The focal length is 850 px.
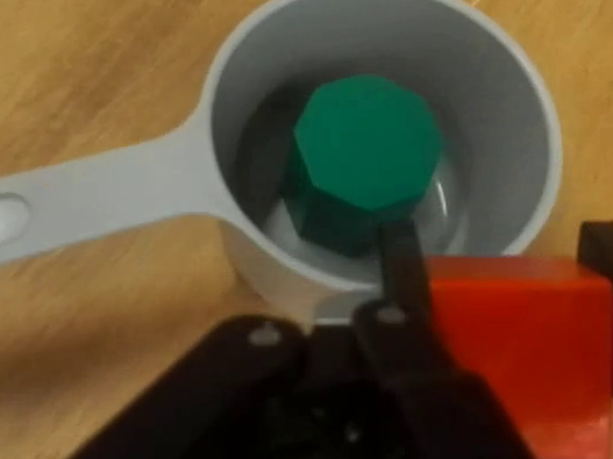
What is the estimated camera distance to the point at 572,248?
0.258 meters

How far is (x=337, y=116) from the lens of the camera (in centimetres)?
21.5

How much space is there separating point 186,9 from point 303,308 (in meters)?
0.114

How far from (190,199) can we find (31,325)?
0.073 meters

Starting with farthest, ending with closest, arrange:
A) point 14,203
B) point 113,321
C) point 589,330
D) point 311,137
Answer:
1. point 113,321
2. point 311,137
3. point 14,203
4. point 589,330

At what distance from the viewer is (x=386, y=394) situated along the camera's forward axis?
0.338 feet

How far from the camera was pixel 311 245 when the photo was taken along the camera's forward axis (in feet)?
0.791

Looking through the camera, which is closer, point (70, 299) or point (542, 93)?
point (542, 93)

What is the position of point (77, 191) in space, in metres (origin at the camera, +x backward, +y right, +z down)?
(-0.186, -0.049, -0.008)

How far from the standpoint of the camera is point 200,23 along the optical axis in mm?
272

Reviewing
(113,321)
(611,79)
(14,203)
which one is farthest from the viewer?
(611,79)

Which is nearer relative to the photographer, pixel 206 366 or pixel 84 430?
pixel 206 366

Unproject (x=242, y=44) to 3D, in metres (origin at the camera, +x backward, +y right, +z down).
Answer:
(-0.203, -0.015, -0.044)

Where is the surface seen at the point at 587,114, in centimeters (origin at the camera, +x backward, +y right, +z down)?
(-27.8, 9.3, -3.8)

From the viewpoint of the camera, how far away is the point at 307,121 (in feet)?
0.703

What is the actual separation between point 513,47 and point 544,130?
0.023m

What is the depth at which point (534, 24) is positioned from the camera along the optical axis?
0.946 ft

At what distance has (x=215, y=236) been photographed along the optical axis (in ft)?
0.810

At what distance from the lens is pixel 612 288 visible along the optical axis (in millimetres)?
143

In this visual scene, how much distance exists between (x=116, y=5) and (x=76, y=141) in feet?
0.163

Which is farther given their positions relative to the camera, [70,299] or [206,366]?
[70,299]

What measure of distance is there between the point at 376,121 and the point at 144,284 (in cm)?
7.9

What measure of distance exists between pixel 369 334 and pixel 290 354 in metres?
0.013
